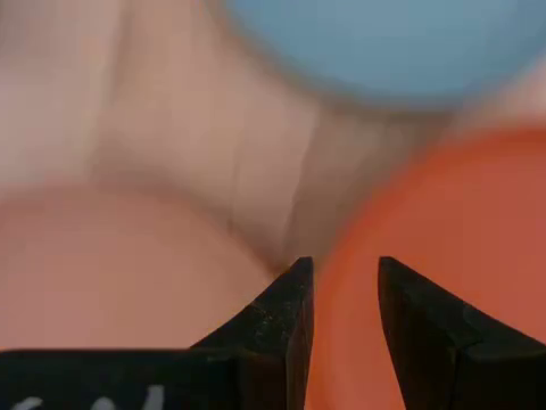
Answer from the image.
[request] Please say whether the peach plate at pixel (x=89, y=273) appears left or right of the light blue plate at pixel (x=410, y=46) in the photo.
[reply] left
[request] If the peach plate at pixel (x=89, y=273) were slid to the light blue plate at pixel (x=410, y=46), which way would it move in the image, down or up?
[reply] up
